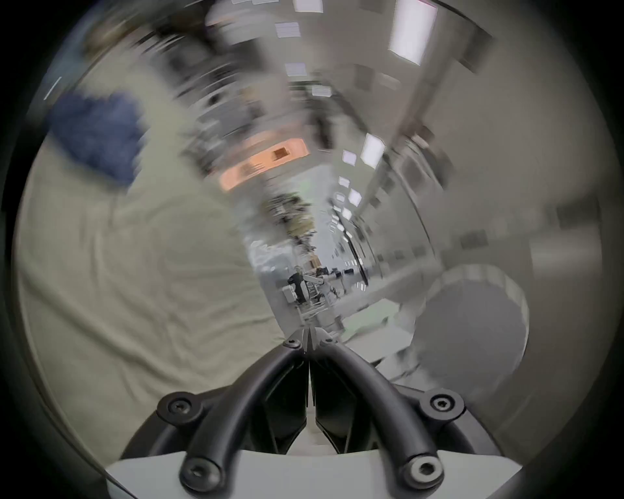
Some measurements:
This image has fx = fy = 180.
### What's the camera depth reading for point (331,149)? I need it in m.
7.10 m.

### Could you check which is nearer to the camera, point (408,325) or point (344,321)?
Point (344,321).

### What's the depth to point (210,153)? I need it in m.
0.80 m.

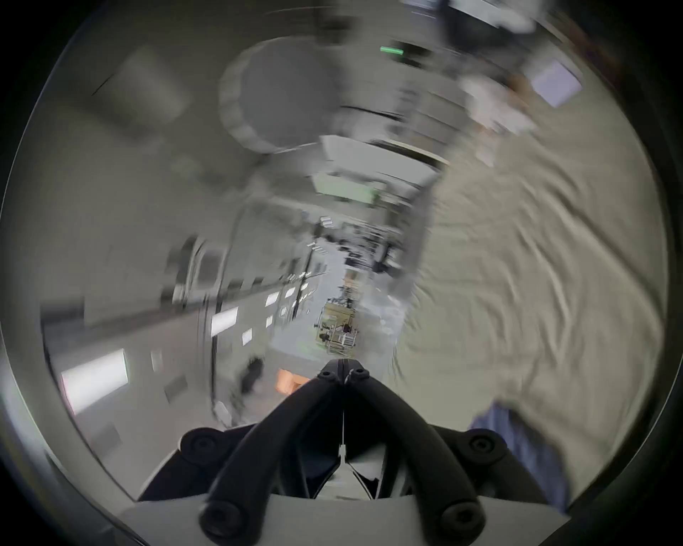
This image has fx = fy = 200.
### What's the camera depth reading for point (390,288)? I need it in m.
3.85 m.

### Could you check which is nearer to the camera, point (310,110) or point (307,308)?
Point (310,110).

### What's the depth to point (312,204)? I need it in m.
6.05 m.

